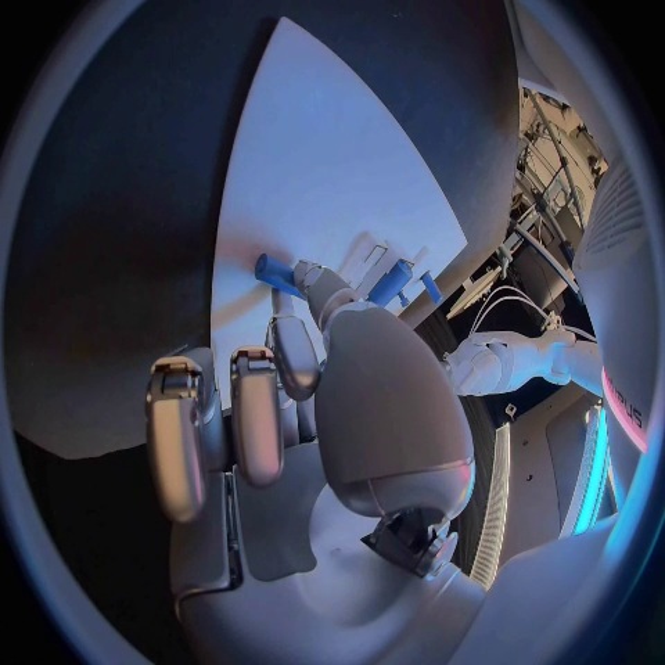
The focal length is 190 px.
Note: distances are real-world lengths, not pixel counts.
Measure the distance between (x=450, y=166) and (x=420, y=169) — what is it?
4.7 centimetres

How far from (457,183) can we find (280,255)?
194 millimetres

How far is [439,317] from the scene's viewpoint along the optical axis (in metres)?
2.103

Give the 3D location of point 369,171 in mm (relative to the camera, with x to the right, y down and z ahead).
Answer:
(27, -82, 102)

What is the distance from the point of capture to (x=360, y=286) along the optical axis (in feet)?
0.603

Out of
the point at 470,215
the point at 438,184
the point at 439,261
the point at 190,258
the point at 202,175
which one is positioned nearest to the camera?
the point at 202,175

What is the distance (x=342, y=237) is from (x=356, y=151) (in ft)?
0.183

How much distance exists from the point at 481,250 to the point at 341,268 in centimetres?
49.2

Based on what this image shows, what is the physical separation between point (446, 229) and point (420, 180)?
12.0 cm

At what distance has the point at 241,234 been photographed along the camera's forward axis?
0.094 metres

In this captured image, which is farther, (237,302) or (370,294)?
(370,294)

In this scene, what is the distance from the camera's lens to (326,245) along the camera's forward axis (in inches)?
5.36

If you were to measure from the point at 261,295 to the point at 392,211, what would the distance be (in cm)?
12.2

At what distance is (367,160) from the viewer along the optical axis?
95 mm

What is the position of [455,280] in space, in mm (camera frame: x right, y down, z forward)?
(386, -124, 483)

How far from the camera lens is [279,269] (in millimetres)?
116

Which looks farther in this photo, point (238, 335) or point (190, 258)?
point (238, 335)

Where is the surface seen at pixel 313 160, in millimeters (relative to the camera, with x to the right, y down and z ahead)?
(-7, -72, 82)

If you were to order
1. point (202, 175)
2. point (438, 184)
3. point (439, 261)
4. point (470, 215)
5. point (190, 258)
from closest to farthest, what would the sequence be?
point (202, 175)
point (190, 258)
point (438, 184)
point (470, 215)
point (439, 261)

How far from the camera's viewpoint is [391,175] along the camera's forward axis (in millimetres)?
111

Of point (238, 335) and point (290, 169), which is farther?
point (238, 335)

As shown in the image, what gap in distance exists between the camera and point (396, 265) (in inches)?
6.60

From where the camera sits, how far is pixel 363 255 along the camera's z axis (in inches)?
6.05
